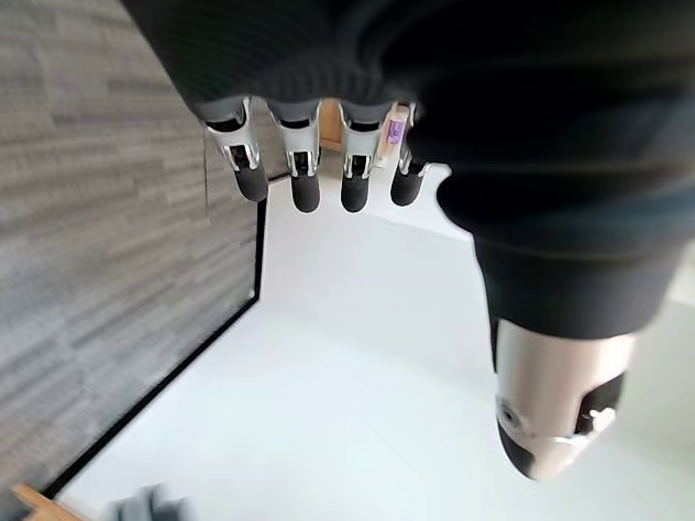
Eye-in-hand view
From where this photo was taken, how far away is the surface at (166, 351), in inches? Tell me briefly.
The z-distance from the camera to the surface at (166, 351) is 44.9 in.
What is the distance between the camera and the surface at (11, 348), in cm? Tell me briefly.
The range from the camera to the surface at (11, 348) is 67.2 cm.
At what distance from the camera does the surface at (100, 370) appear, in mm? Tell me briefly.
The surface at (100, 370) lies at roughly 896 mm from the camera.
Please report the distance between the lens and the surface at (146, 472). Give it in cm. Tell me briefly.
The distance between the lens and the surface at (146, 472) is 92.5 cm.
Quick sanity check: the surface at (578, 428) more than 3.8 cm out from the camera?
Yep
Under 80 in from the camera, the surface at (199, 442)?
Yep
